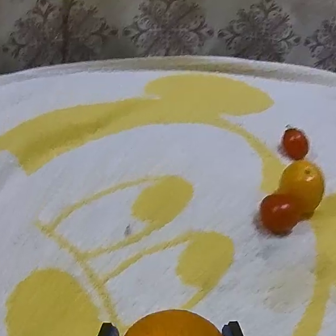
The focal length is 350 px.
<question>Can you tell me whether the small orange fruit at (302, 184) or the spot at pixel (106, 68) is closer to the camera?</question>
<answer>The small orange fruit at (302, 184) sits closer.</answer>
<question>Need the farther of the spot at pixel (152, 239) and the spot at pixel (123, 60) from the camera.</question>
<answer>Looks like the spot at pixel (123, 60).</answer>
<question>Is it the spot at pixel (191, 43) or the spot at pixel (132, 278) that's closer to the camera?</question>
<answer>That's the spot at pixel (132, 278).</answer>
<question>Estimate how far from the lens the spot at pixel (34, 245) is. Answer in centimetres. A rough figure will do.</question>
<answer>The spot at pixel (34, 245) sits about 21 cm away.</answer>
